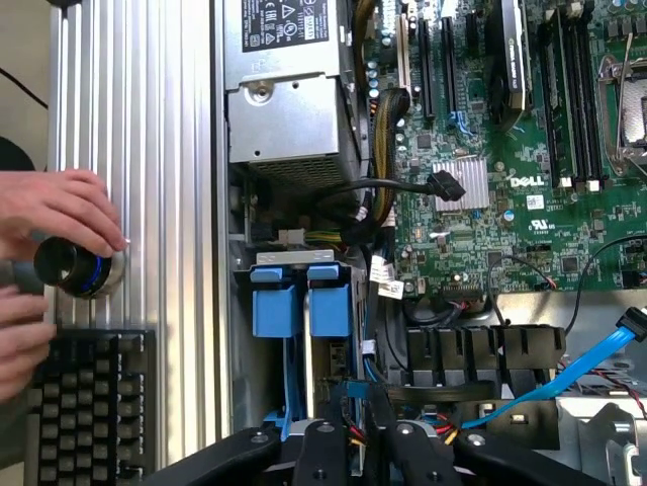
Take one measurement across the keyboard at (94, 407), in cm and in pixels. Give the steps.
Physical span: about 12.2 cm
Edge pixels: (29, 407), (153, 408)
Span in pixels = sqrt((153 - 29)^2 + (408 - 407)^2) = 124 px
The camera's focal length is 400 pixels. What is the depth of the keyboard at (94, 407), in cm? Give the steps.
Depth = focal length * physical span / span in pixels = 400 * 12.2 / 124 = 39.4 cm
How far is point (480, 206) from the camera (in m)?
0.332
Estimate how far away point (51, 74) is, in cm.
45.2
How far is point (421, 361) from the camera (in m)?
0.267
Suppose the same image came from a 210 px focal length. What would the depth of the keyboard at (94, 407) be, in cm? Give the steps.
Depth = focal length * physical span / span in pixels = 210 * 12.2 / 124 = 20.7 cm
